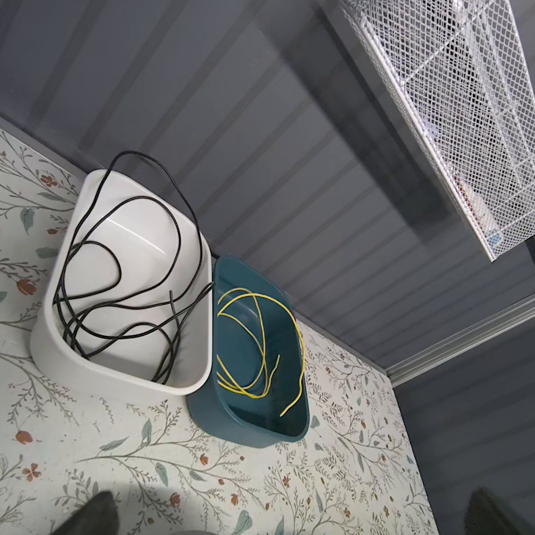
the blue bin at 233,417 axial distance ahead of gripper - 22.5 centimeters.
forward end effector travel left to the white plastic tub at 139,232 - 40.1 centimeters.
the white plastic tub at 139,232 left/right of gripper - Left.
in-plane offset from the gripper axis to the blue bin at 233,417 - Left by 5.8 centimeters and down by 17.7 centimeters.
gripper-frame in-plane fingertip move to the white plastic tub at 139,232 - Left by 19.7 centimeters and down by 4.0 centimeters.
